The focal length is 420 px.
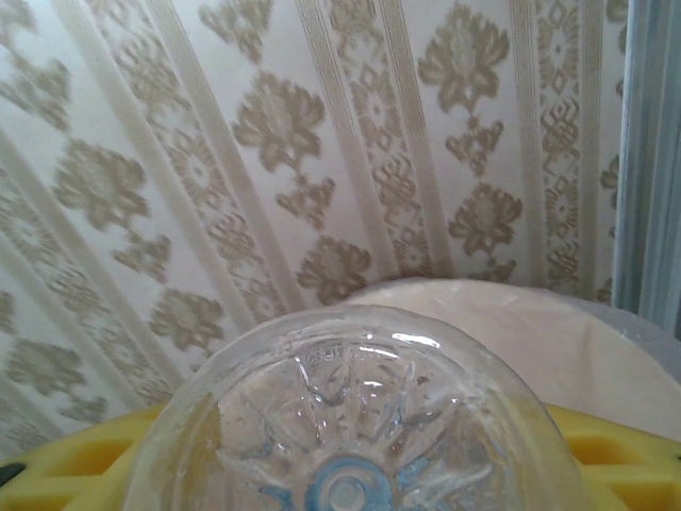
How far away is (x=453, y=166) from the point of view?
0.338m

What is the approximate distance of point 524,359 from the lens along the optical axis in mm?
277

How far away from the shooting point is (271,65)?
283 mm

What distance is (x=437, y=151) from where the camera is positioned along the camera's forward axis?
0.330m

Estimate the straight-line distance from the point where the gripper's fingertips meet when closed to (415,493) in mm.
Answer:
22

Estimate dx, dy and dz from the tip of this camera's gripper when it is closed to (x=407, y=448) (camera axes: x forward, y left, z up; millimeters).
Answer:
(-14, -11, -1)

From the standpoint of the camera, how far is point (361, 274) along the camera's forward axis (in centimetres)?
37.7

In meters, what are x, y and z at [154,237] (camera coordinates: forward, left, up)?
(0.333, 0.152, 0.014)

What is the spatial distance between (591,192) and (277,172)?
27.6 centimetres

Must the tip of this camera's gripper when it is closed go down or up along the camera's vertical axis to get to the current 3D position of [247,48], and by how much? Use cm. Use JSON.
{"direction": "up", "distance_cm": 17.4}

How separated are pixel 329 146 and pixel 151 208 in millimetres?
145

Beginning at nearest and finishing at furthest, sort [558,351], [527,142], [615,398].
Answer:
[615,398] → [558,351] → [527,142]

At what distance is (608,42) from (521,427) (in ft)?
1.121

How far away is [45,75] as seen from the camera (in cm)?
26.7

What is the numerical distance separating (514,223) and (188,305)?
300 millimetres

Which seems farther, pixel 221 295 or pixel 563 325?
pixel 221 295

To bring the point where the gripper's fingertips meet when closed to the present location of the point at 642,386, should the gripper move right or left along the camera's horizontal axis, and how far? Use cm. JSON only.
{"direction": "right", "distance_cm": 15.2}

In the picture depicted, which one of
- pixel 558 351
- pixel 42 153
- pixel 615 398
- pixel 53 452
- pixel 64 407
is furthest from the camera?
pixel 64 407

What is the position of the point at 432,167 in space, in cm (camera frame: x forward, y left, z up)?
(33.6, -7.2, 7.1)

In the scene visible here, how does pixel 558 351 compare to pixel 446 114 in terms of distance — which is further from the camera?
pixel 446 114

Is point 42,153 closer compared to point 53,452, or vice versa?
point 53,452

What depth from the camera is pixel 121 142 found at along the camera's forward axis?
29.4cm

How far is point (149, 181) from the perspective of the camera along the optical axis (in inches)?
12.21

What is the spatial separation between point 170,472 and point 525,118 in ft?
1.121

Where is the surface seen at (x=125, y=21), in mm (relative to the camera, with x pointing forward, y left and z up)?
(259, 138, 147)

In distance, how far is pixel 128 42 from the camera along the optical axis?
26.4cm

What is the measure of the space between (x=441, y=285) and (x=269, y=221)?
0.145 m
